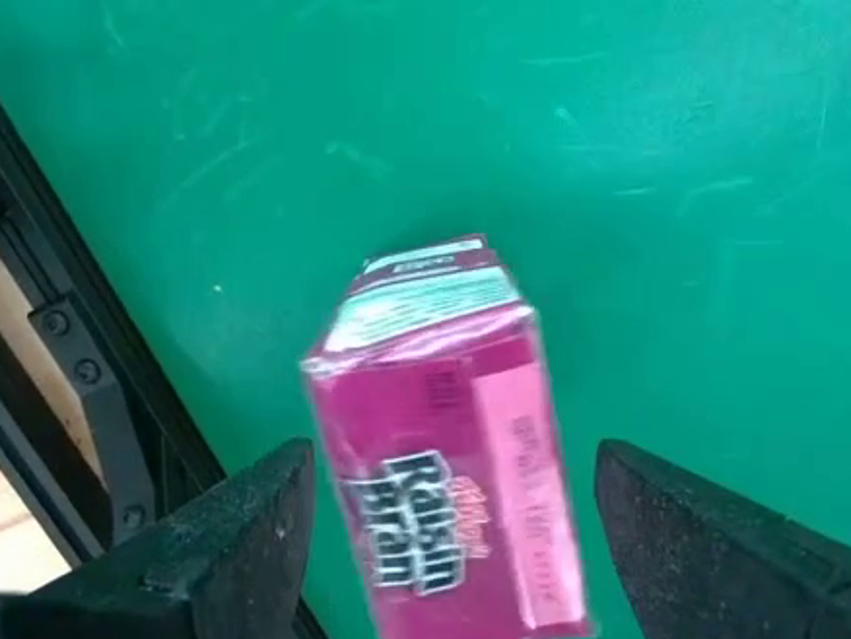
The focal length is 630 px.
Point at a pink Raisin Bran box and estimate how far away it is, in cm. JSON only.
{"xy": [422, 368], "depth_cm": 10.2}
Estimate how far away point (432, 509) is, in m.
0.111
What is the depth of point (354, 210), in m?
0.220
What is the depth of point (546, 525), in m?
0.111
